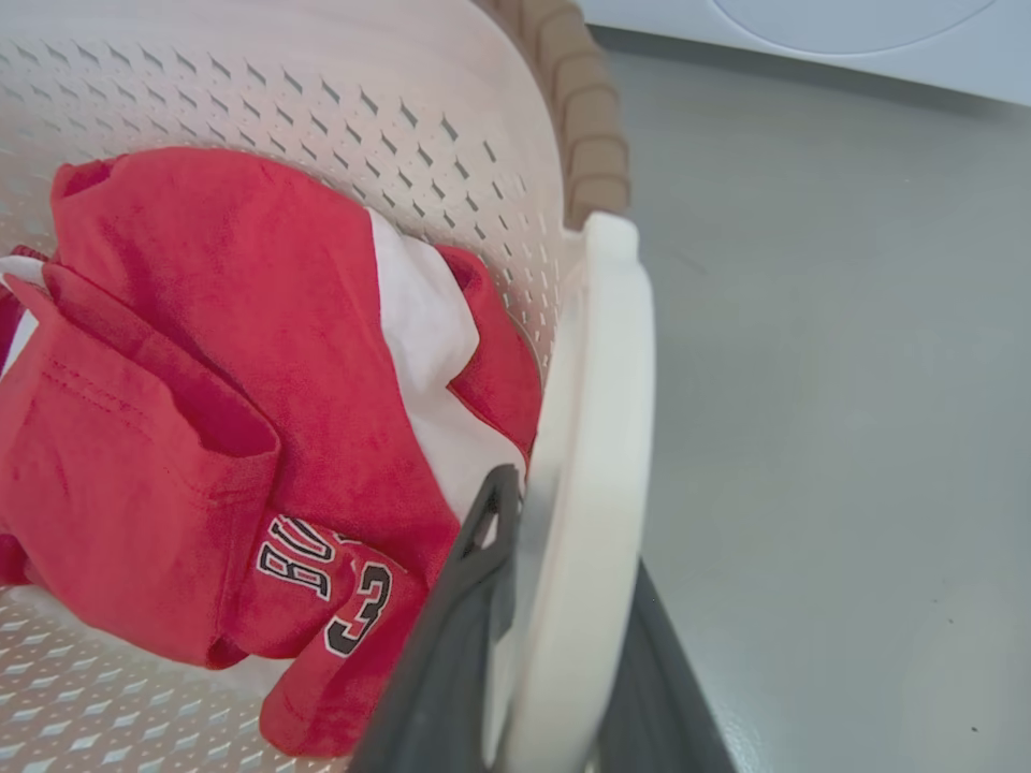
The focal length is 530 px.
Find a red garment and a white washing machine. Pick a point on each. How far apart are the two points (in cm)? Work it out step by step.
Red garment: pixel (186, 476), depth ≈ 14.8 cm
White washing machine: pixel (888, 35), depth ≈ 15.3 cm
Offset across the image ≈ 24.5 cm
Depth offset = 15.3 − 14.8 = 0.5 cm
Total distance = √(offset across the image² + depth offset²) = √(24.5² + 0.5²) = 24.5 cm
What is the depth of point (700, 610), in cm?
22.2
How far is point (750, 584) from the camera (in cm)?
22.2
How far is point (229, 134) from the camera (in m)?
0.162
